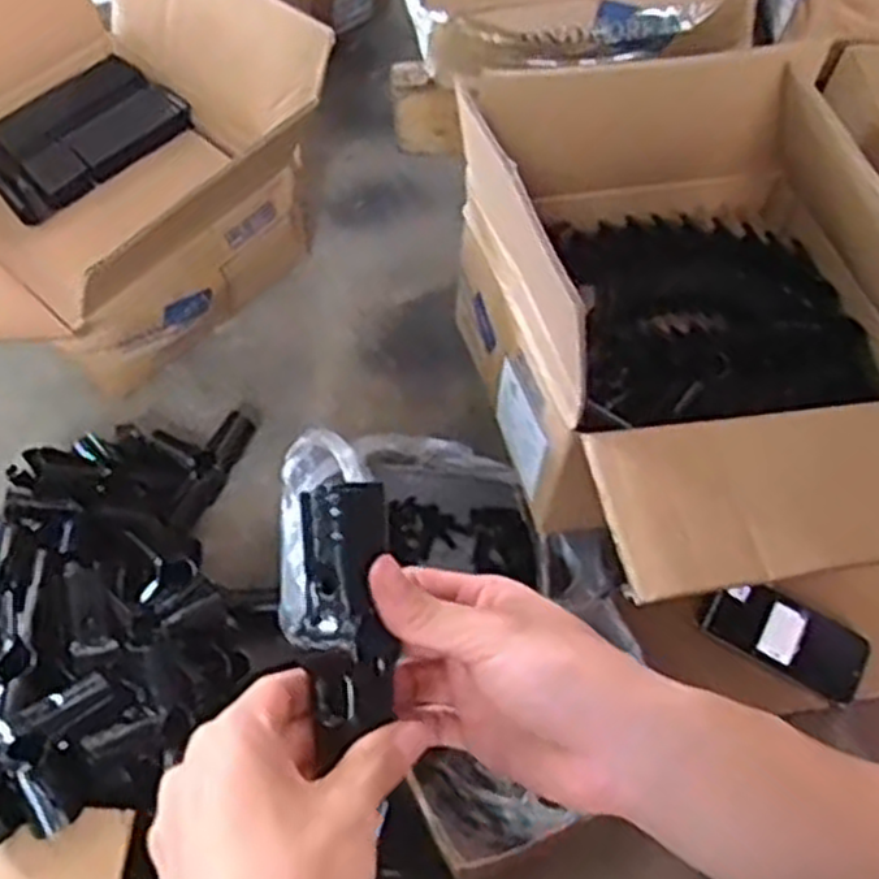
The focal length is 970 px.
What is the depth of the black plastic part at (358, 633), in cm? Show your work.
Opposite edges: (324, 485), (328, 773)
True size ≈ 12.0 cm
Size in the image = sqrt((328 - 324)^2 + (773 - 485)^2) = 288 px
Distance from the camera = focal length * true size / size in the image = 970 * 12.0 / 288 = 40.4 cm
